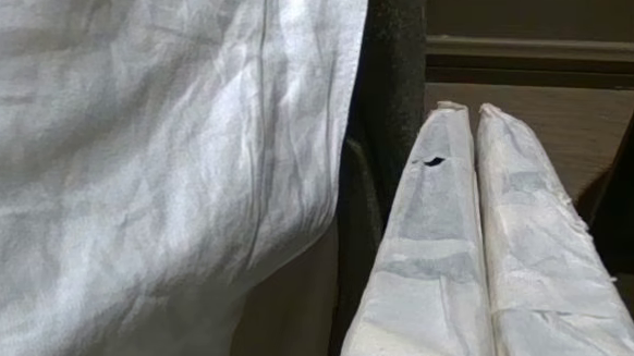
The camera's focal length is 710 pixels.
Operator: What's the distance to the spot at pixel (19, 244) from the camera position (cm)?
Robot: about 17.5 cm
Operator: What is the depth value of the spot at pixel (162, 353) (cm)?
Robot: about 21.5 cm
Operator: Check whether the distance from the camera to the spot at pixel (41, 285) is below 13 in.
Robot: yes
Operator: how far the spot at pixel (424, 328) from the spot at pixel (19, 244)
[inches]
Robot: about 4.8 in
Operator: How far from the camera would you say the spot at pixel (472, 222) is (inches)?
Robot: about 3.8 in
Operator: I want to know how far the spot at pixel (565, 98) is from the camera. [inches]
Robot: about 40.2 in
